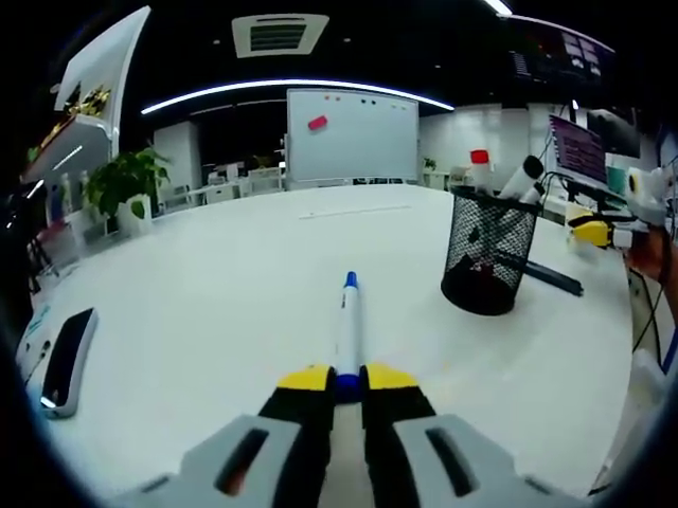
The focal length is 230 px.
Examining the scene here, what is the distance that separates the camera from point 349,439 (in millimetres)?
80

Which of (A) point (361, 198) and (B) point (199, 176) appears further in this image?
(B) point (199, 176)

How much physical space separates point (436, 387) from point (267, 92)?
17.823ft

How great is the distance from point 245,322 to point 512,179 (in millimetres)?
226

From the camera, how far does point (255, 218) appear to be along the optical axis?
1.718ft

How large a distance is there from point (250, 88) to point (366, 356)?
5.096 meters

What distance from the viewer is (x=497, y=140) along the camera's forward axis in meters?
3.468

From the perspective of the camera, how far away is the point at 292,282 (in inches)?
8.91

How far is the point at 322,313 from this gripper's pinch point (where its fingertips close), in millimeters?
56

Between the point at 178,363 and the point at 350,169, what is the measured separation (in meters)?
1.340

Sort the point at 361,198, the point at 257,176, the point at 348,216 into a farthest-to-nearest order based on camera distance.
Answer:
1. the point at 257,176
2. the point at 361,198
3. the point at 348,216

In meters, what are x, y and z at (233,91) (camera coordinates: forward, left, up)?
(3.189, 2.371, 3.445)

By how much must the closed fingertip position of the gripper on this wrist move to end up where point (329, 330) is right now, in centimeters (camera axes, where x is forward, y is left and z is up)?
(3.3, 1.1, -0.3)

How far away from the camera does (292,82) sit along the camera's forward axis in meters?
2.909

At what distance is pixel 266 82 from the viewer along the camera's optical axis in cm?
273.9

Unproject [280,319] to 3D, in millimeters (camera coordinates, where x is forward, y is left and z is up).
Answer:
(171, 55, -50)

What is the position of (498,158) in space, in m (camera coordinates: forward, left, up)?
(3.561, -3.172, 2.098)

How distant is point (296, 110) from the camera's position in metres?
1.053

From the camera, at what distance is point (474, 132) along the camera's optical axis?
391.5cm

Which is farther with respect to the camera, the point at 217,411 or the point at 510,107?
the point at 510,107

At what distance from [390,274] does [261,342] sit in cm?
14.7

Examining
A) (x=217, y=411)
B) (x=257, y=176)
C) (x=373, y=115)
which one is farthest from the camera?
(x=257, y=176)

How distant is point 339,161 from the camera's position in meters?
1.254

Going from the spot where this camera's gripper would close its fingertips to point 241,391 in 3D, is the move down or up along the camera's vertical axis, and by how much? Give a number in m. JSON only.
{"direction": "down", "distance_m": 0.029}

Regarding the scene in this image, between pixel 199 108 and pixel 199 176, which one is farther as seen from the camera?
pixel 199 176

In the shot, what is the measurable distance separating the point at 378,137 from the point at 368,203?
89.8 cm

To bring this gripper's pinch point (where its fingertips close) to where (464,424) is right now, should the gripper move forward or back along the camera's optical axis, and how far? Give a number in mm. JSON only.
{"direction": "back", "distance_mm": 74}
